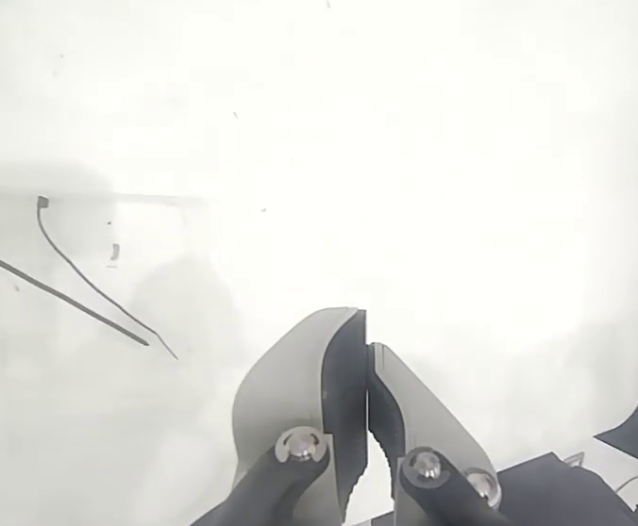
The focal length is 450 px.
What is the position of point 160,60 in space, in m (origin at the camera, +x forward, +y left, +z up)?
(0.232, 0.071, 0.091)

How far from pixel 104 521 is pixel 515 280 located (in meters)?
0.324

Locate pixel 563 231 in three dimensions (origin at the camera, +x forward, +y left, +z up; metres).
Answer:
(0.361, -0.200, 0.028)

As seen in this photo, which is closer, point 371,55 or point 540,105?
point 371,55

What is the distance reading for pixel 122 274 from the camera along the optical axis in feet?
0.762

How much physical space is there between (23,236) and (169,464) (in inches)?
5.39

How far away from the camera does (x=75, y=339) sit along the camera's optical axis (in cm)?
22.5

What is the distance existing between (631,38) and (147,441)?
459 mm

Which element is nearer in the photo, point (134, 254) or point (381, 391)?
point (381, 391)

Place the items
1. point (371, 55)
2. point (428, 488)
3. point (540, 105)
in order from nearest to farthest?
1. point (428, 488)
2. point (371, 55)
3. point (540, 105)

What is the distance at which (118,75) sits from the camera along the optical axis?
8.88 inches

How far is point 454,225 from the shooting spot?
314 millimetres

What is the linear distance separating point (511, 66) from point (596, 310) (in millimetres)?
231

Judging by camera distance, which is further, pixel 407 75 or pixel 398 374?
pixel 407 75

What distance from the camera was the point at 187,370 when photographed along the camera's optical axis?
24.9 cm

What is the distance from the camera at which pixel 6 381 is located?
215 mm

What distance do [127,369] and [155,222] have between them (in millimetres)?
76

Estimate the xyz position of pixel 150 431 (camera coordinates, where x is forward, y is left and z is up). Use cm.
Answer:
(24.3, 9.3, -9.1)

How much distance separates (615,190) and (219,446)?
382mm

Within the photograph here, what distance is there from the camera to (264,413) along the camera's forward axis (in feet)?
0.311

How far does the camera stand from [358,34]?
27.0cm

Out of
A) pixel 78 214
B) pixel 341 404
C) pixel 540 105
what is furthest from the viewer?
pixel 540 105

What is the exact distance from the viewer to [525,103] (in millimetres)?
326
